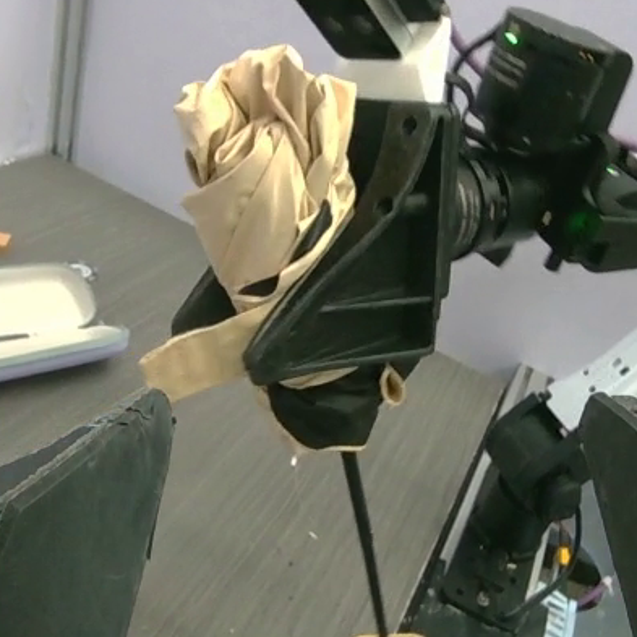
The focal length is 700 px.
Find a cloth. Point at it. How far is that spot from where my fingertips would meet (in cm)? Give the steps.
Where the fingertips would meet: at (391, 404), depth ≈ 14.9 cm
Cloth: at (266, 117), depth ≈ 23.4 cm
Forward = object depth − fingertip depth = 23.4 − 14.9 = 8.5 cm
Right of the fingertips ≈ -4.4 cm
Down from the fingertips ≈ -8.5 cm
Distance = √(forward² + right² + down²) = √(8.5² + (-4.4)² + (-8.5)²) = 12.8 cm
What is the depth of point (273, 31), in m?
0.843
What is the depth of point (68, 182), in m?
0.922
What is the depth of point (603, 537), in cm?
71.1
